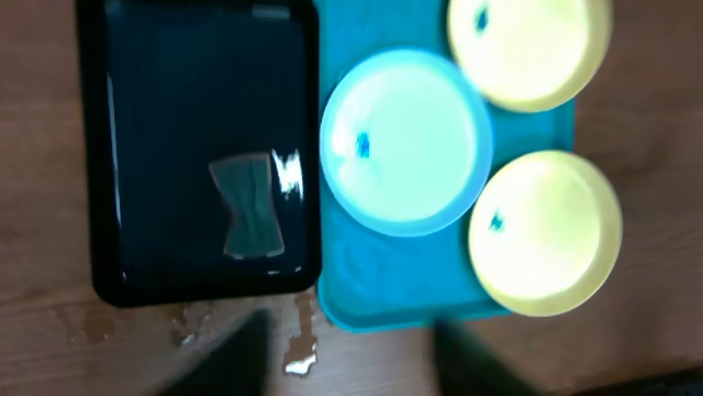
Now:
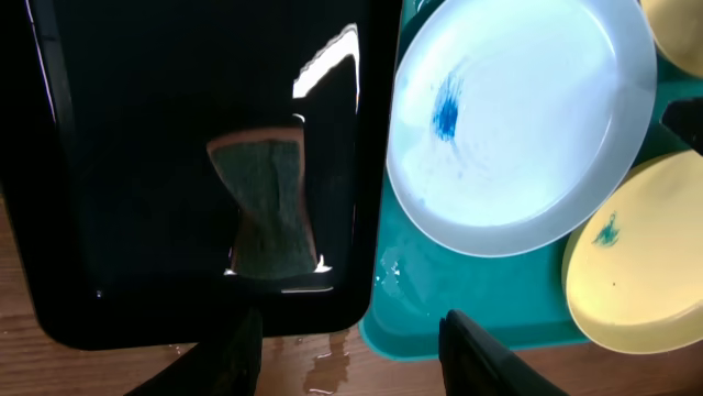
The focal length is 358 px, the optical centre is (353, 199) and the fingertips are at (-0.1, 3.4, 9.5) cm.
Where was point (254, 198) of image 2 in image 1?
[239, 197]
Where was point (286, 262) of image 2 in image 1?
[262, 242]
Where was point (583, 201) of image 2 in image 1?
[468, 196]
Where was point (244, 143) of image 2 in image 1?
[232, 162]
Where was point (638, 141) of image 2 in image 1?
[489, 153]
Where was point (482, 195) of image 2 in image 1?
[397, 196]
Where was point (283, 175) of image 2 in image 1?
[258, 181]
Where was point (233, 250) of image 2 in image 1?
[226, 236]
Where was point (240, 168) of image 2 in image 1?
[229, 177]
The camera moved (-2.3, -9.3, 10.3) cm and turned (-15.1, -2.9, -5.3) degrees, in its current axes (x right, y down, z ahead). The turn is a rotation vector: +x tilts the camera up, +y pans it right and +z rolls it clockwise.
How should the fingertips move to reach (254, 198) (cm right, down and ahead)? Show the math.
Same point in image 1: (239, 197)
Lens distortion: small
Without the rotation = (239, 197) rotated by (15.1, 2.9, 5.3) degrees = (260, 91)
Shift in y = 91 - 198 = -107 px
Pixels from centre = 91 - 199 = -108 px
Depth = (focal length * move down - pixels from centre * move ahead) / shift = (358 * (-9.3) - (-108) * 10.3) / (-107) = (-3329.4 - (-1112.4)) / (-107) = -2217 / (-107) = 20.7 cm
Right of the camera = (x - centre x) * depth / focal length = (254 - 353) * 20.7 / 358 = -5.7 cm
Down from the camera = (y - centre y) * depth / focal length = (198 - 199) * 20.7 / 358 = -0.1 cm
From the fingertips = (right, down, depth) - fingertips = (-5.7, -0.1, 20.7) - (-0.1, 3.4, 9.5) = (-5.6, -3.5, 11.2) cm
Between the fingers? no
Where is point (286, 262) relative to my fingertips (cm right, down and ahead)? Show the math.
Same point in image 1: (262, 242)
Lens distortion: small
Without the rotation = (262, 242) rotated by (15.1, 2.9, 5.3) degrees = (281, 139)
Shift in y = 139 - 262 = -123 px
Pixels from centre = 139 - 199 = -60 px
Depth = (focal length * move down - pixels from centre * move ahead) / shift = (358 * (-9.3) - (-60) * 10.3) / (-123) = (-3329.4 - (-618)) / (-123) = -2711.4 / (-123) = 22.0 cm
Right of the camera = (x - centre x) * depth / focal length = (286 - 353) * 22.0 / 358 = -4.1 cm
Down from the camera = (y - centre y) * depth / focal length = (262 - 199) * 22.0 / 358 = 3.9 cm
From the fingertips = (right, down, depth) - fingertips = (-4.1, 3.9, 22.0) - (-0.1, 3.4, 9.5) = (-4.0, 0.5, 12.5) cm
Between the fingers? no
